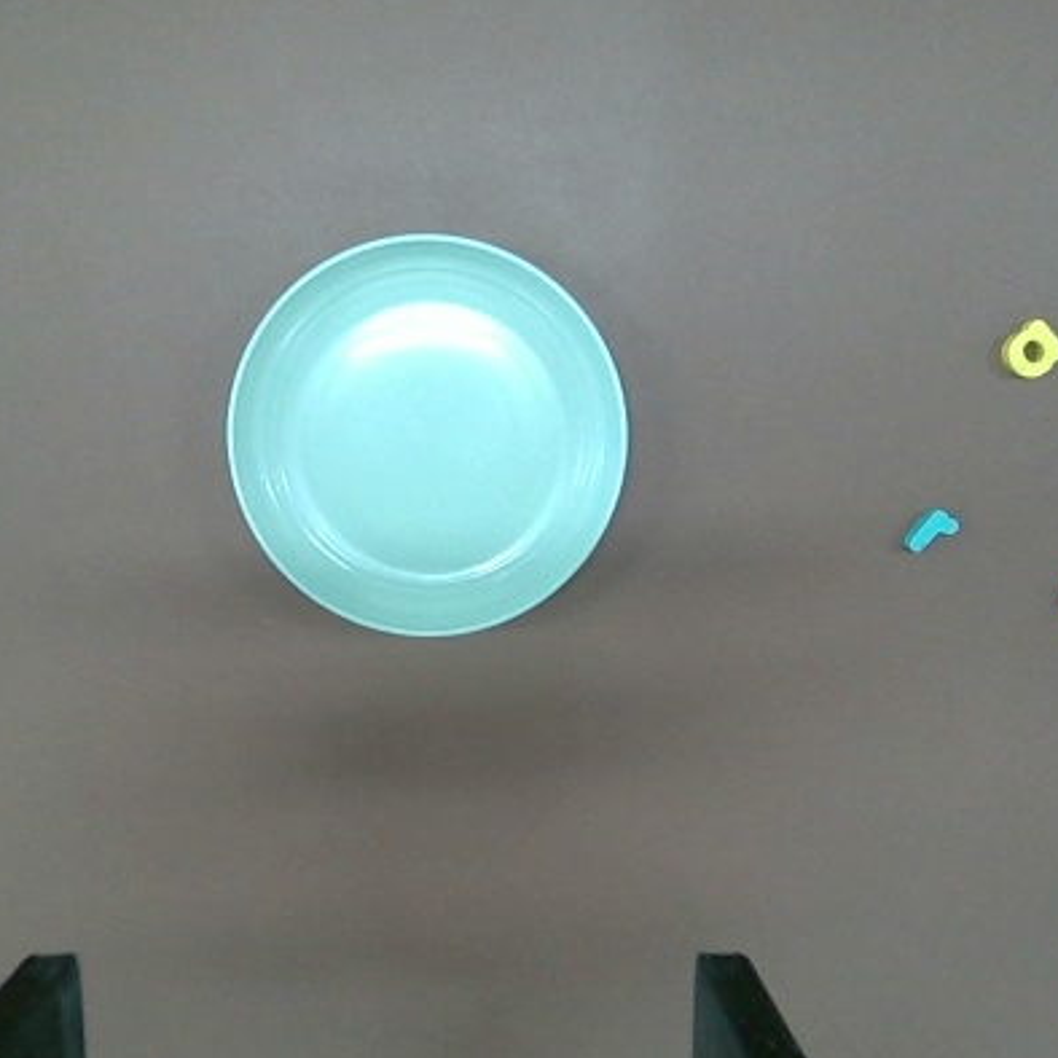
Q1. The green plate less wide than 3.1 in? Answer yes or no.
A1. no

